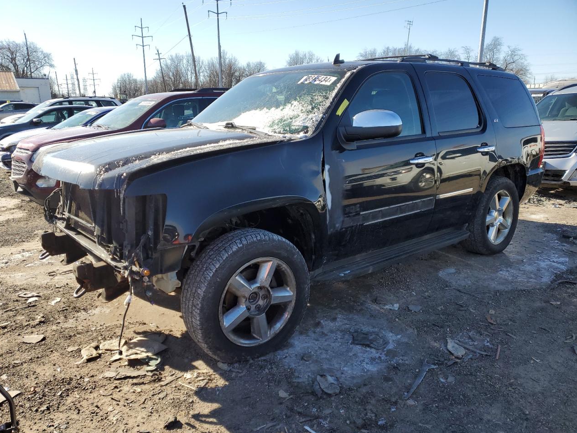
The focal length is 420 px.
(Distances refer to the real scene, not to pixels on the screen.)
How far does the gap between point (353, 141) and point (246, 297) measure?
1379mm

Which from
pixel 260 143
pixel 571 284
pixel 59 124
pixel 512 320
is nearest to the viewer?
pixel 260 143

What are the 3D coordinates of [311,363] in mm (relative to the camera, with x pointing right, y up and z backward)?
(157, -995, -2842)

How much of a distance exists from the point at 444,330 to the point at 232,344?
66.9 inches

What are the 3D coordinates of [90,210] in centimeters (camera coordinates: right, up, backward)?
(-126, 4, -268)

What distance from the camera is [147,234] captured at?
7.76 ft

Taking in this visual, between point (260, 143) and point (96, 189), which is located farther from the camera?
point (260, 143)

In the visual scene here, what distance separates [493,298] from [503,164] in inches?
59.2

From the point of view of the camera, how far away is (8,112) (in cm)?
2069

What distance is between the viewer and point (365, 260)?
3.43 meters

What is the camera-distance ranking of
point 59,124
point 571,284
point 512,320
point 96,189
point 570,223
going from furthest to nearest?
point 59,124 > point 570,223 > point 571,284 > point 512,320 > point 96,189

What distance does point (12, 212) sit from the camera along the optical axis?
6802 millimetres

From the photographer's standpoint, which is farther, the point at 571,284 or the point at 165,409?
the point at 571,284

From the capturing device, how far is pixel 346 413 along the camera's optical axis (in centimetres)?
239

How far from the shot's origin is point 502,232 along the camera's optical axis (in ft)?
16.2

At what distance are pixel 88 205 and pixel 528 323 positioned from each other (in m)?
3.49

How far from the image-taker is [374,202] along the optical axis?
3292 mm

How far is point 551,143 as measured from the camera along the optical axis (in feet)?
26.5

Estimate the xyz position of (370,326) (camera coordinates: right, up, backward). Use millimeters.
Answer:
(653, -879, -3356)

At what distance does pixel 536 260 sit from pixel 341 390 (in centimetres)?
346

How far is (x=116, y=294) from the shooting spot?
9.56 feet

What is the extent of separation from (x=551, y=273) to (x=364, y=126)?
9.72ft

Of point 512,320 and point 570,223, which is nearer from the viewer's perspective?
point 512,320
